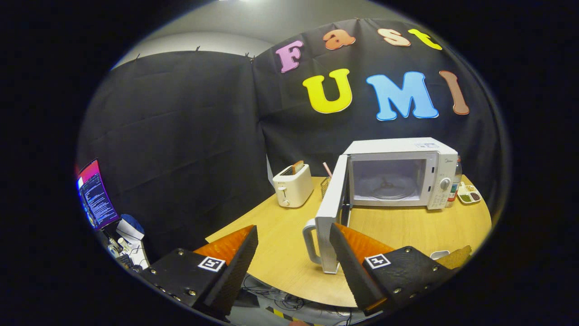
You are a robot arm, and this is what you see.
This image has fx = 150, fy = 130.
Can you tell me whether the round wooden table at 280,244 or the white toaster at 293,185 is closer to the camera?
The round wooden table.
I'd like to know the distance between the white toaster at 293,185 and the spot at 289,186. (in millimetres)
18 mm.
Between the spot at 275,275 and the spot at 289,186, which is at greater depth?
The spot at 289,186.
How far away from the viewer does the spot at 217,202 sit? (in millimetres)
837 mm.
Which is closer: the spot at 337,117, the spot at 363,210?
The spot at 363,210.
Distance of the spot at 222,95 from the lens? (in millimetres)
814 mm.
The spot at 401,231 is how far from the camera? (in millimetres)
320 mm.
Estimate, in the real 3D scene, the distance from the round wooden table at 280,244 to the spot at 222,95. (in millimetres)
1044 mm.
